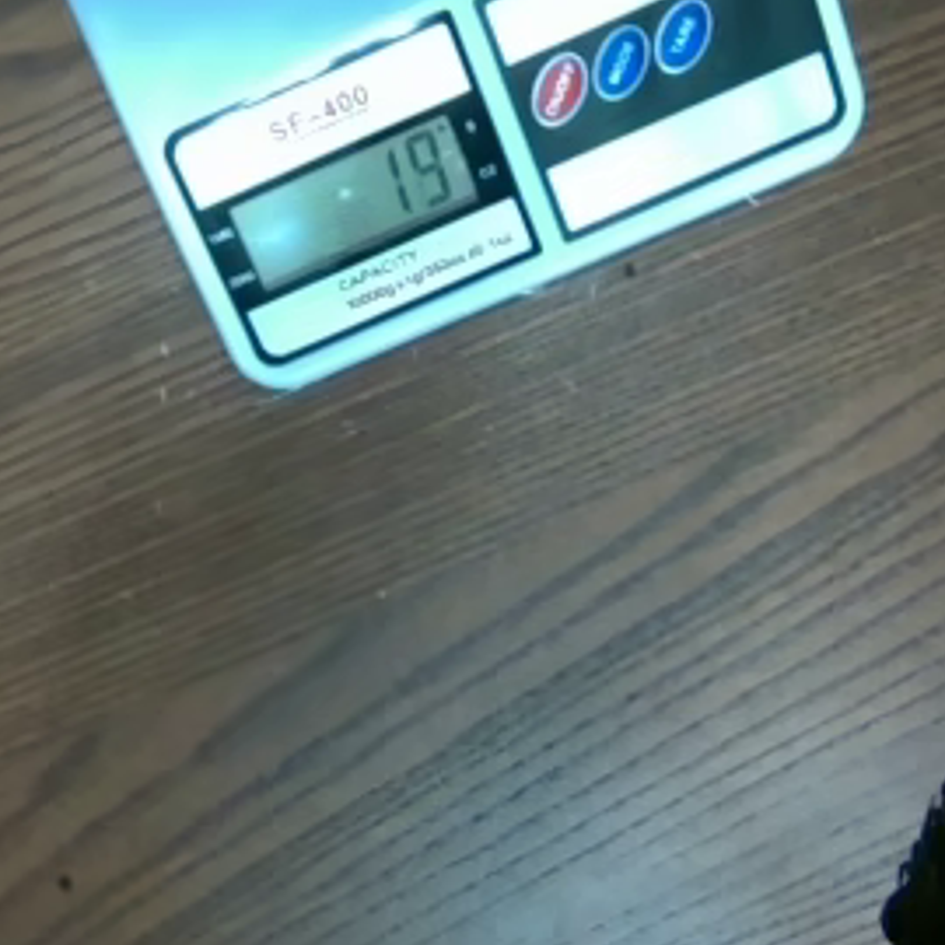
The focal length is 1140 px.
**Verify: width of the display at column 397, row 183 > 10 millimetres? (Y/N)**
Y.

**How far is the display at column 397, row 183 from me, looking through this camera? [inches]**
The depth is 9.9 inches.

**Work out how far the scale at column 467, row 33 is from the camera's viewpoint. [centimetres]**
Looks like 24.4 centimetres.

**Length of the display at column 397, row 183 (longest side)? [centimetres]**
About 5.2 centimetres, I think.

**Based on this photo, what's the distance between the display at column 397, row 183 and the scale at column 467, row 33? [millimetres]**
roughly 35 millimetres

